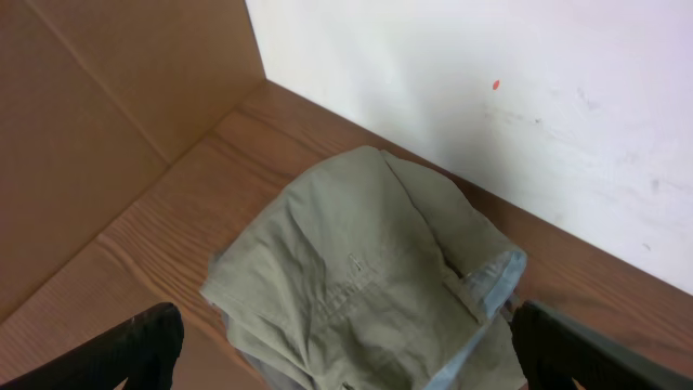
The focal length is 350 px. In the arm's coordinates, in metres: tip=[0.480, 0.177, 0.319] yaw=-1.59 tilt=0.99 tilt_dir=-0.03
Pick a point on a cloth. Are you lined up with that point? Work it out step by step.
Cloth: pixel (340, 281)
Where the gripper would land if it went straight down: (342, 375)
Gap right in the picture ≈ -0.003 m
Gap up in the picture ≈ 0.091 m
Picture right, in the arm's axes = (cos(yaw), sin(yaw)) = (cos(-1.59), sin(-1.59)) = (-0.019, -1.000)
Picture up, in the arm's axes = (-sin(yaw), cos(yaw)) = (1.000, -0.019)
Move = gap right × picture right + gap up × picture up = -0.003 × (-0.019, -1.000) + 0.091 × (1.000, -0.019) = (0.091, 0.001) m
Target = tip + move = (0.480, 0.177) + (0.091, 0.001) = (0.571, 0.178) m
Distance to move = √(0.091² + 0.001²) = 0.091 m
Lined up (within 0.02 m)? 0.091 ≥ 0.02, so no
